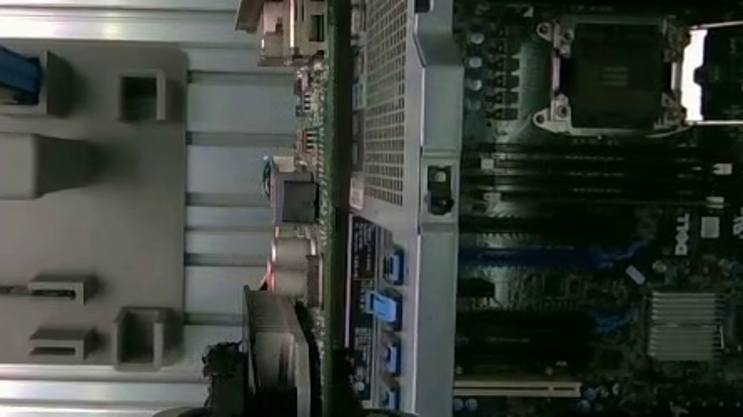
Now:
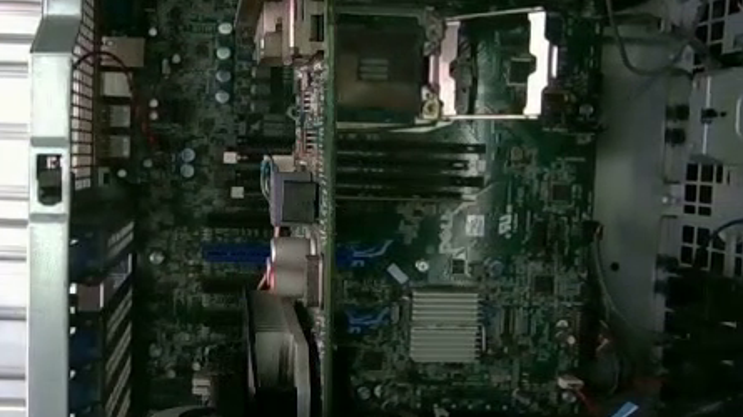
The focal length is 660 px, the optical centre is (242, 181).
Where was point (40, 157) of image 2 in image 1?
[430, 169]
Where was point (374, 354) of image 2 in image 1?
[612, 353]
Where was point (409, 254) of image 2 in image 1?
[647, 256]
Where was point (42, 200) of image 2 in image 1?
[432, 210]
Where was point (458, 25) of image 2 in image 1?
[704, 33]
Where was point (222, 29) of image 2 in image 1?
[473, 39]
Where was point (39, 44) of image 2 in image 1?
[426, 59]
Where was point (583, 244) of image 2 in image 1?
out of view
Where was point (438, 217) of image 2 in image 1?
[674, 220]
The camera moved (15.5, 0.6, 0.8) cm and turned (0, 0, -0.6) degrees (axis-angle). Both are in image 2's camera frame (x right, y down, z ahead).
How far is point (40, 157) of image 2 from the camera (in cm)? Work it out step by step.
Same point in image 1: (430, 169)
Lens distortion: small
Corrected for the turn = (430, 169) rotated by (0, 0, 0.6) degrees = (430, 171)
Shift in x = 430 - 40 = 390 px
Pixels from centre = 430 - 242 = 188 px
Depth = (focal length * move right - pixels from centre * move ahead) / shift = (660 * 15.5 - 188 * 0.8) / 390 = (10230 - 150.4) / 390 = 10079.6 / 390 = 25.8 cm
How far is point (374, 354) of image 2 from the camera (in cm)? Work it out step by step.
Same point in image 1: (612, 353)
Lens distortion: small
Corrected for the turn = (612, 353) rotated by (0, 0, 0.6) degrees = (610, 357)
Shift in x = 610 - 374 = 236 px
Pixels from centre = 610 - 242 = 368 px
Depth = (focal length * move right - pixels from centre * move ahead) / shift = (660 * 15.5 - 368 * 0.8) / 236 = (10230 - 294.4) / 236 = 9935.6 / 236 = 42.1 cm
